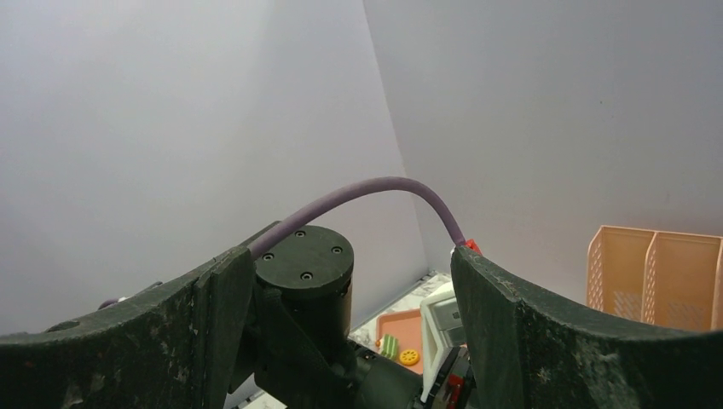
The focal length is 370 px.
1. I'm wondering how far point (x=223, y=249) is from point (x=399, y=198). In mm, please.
Just about 535 millimeters.
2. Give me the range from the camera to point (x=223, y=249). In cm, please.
I'd estimate 83.4 centimeters.
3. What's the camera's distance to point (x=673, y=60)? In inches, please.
Approximately 21.4 inches.
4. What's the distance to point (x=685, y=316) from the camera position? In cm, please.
63.2 centimeters.
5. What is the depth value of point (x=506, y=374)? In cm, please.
9.1 centimeters.
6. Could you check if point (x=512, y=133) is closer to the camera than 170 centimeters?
yes
